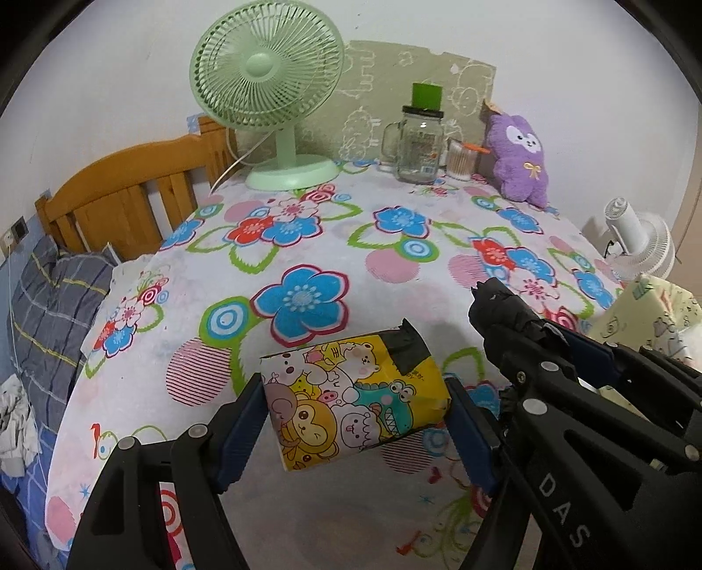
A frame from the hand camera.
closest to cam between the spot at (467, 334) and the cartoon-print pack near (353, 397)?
the cartoon-print pack near (353, 397)
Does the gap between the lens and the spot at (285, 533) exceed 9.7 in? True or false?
false
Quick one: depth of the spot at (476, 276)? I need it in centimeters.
25.8 cm
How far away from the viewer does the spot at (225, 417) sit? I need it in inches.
3.2 in
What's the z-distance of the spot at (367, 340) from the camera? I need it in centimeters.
12.1 cm
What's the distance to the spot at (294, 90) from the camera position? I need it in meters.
0.266 m
